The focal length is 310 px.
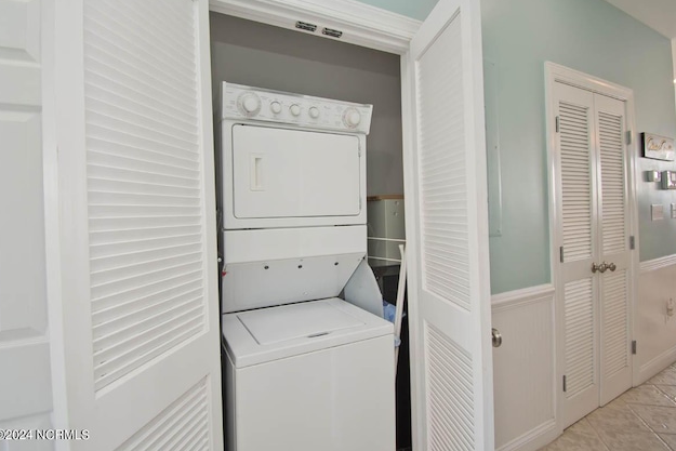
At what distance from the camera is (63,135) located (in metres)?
0.63

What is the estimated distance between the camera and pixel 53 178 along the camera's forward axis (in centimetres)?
62

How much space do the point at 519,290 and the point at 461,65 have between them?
4.47 feet

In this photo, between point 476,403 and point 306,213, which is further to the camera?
point 306,213

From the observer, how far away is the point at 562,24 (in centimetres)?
214

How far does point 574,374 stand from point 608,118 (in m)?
1.93

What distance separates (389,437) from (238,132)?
1.51 metres

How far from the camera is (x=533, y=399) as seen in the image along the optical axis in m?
1.89

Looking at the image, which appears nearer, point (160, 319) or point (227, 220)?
point (160, 319)

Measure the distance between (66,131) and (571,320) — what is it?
273 centimetres

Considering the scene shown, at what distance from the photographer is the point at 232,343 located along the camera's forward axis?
124 cm

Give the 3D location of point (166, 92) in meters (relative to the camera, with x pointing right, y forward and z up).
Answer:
(-0.51, 0.93, 0.39)

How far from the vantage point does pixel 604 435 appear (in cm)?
204

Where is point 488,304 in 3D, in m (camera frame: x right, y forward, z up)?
(0.51, 1.07, -0.27)

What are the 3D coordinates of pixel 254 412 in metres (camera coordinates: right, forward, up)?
(-0.31, 1.16, -0.69)

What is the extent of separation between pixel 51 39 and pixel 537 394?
8.53ft

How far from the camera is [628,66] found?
8.58 ft

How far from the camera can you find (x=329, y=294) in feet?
5.95

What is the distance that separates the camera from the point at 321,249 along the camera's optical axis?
1529 mm

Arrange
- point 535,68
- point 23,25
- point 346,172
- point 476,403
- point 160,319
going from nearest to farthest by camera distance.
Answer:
point 23,25
point 160,319
point 476,403
point 346,172
point 535,68

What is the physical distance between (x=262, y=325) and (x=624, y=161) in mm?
3031

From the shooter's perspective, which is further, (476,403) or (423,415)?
(423,415)

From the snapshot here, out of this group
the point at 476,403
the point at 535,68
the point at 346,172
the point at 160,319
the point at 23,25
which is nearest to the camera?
the point at 23,25
